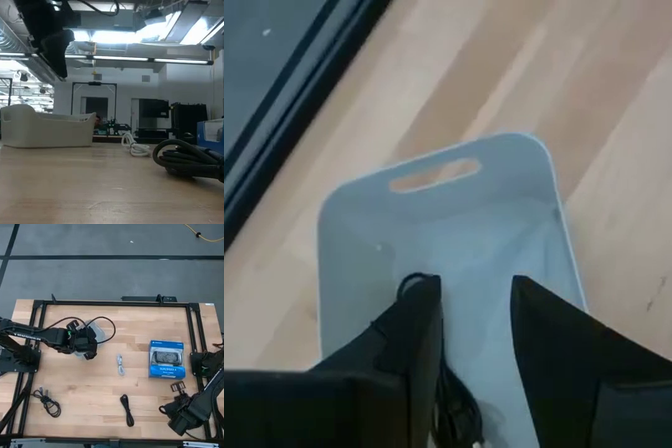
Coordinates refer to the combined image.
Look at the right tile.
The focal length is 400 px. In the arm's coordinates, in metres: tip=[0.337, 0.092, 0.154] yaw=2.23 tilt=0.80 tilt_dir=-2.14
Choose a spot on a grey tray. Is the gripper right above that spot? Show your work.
Grey tray: at (445, 237)
Going straight down, the gripper lands at: (540, 353)
Offset right in the image ≈ -0.059 m
Offset up in the image ≈ 0.084 m
Image right, in the arm's axes = (cos(yaw), sin(yaw)) = (cos(2.23), sin(2.23)) = (-0.612, 0.790)
Image up, in the arm's axes = (-sin(yaw), cos(yaw)) = (-0.790, -0.612)
Move = offset right × image right + offset up × image up = -0.059 × (-0.612, 0.790) + 0.084 × (-0.790, -0.612) = (-0.030, -0.098) m
Target = tip + move = (0.337, 0.092) + (-0.030, -0.098) = (0.307, -0.006) m
Distance to move = √((-0.030)² + (-0.098)²) = 0.102 m
Lined up (within 0.02 m)? 0.102 ≥ 0.02, so no
